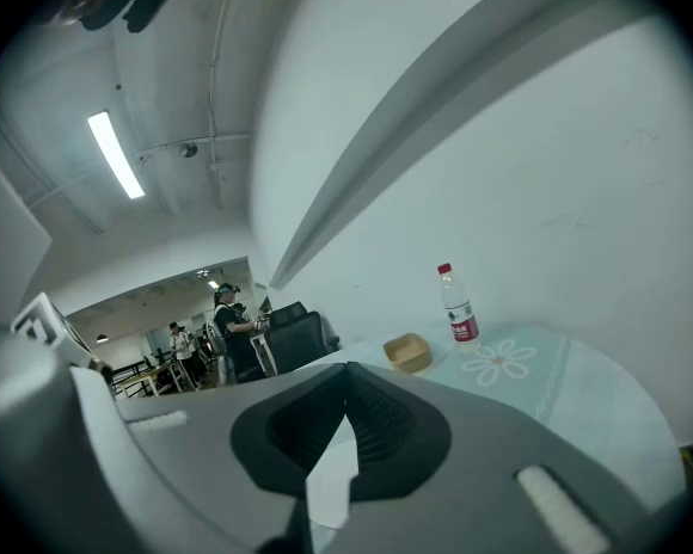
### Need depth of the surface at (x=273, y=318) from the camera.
About 159.0 centimetres from the camera.

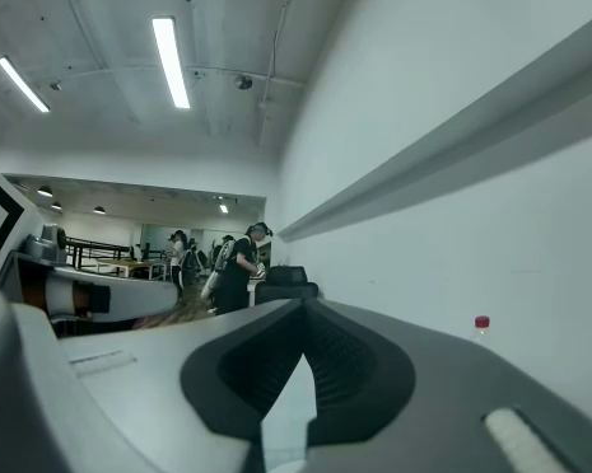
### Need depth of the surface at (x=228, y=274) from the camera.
About 220.2 centimetres from the camera.

